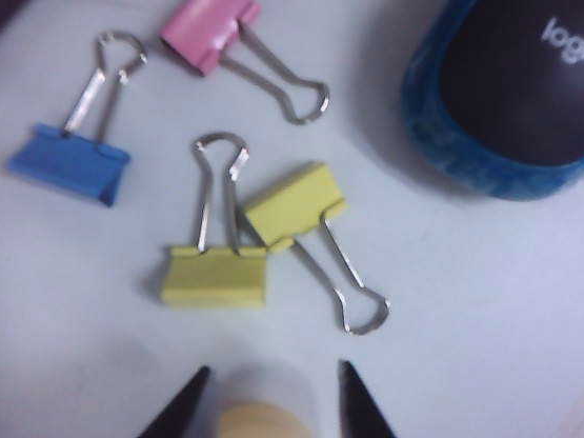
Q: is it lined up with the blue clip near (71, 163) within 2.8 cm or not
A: No
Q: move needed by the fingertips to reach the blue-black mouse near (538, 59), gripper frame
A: 5.7 cm right, 5.2 cm up, 4.5 cm forward
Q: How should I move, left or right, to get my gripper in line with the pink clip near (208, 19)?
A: Left
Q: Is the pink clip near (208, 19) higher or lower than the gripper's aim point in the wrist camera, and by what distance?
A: 5.5 cm up
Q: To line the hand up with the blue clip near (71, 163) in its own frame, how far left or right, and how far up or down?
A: 5.9 cm left, 2.2 cm up
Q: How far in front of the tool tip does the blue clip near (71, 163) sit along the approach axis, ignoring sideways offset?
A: About 5.0 cm
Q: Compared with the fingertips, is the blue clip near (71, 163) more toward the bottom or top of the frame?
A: Top
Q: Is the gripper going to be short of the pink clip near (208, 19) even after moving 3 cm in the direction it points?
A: Yes
